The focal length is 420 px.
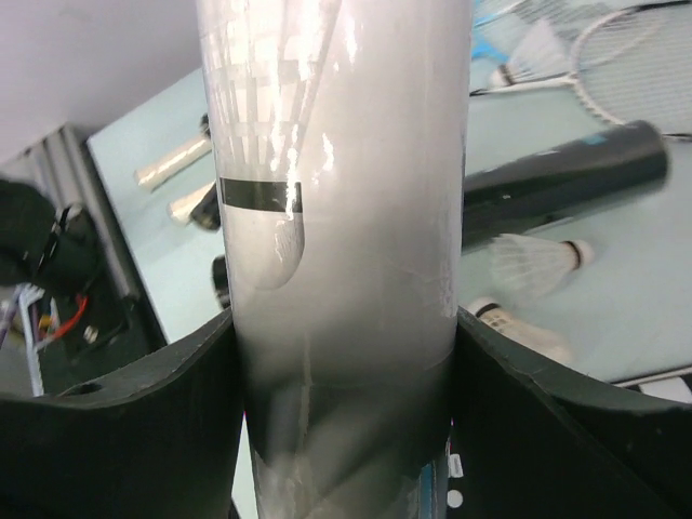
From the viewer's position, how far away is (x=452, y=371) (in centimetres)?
11.6

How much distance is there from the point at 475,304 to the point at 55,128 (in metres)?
0.687

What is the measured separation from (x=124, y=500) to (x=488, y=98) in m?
0.503

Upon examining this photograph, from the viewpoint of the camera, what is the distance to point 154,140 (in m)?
0.589

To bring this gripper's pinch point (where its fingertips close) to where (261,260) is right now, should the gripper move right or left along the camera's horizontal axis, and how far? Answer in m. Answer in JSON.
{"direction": "left", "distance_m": 0.019}

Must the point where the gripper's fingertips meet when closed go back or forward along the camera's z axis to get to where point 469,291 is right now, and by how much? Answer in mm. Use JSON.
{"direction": "forward", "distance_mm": 229}

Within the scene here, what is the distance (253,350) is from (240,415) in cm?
3.3

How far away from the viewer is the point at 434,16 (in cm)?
8.0

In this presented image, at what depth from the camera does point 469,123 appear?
0.466 m

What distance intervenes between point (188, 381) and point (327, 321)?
31 mm

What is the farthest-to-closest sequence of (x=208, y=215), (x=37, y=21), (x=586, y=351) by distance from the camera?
(x=37, y=21) → (x=208, y=215) → (x=586, y=351)

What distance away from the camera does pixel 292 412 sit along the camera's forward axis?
100mm

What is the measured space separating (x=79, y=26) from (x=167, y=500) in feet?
2.344

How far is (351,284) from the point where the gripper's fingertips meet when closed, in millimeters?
58

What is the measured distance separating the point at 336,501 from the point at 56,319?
1.619 ft

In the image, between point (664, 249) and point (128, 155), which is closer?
point (664, 249)

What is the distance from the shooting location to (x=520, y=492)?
79 millimetres

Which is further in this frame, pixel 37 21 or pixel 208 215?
pixel 37 21

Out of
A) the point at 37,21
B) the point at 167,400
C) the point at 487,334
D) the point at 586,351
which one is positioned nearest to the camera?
the point at 167,400

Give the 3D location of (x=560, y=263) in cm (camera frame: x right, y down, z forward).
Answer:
(17.0, 0.1, 34.0)

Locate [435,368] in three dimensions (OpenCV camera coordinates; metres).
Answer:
(0.021, 0.026, 0.106)

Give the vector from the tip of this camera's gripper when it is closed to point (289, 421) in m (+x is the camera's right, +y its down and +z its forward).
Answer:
(-0.014, 0.021, -0.048)

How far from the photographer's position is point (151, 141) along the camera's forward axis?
1.932 feet

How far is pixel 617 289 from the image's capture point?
350 millimetres

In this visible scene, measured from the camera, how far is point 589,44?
1.535 feet

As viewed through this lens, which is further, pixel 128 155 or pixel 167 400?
pixel 128 155

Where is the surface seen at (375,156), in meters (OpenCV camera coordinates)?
(0.005, -0.022, 0.088)
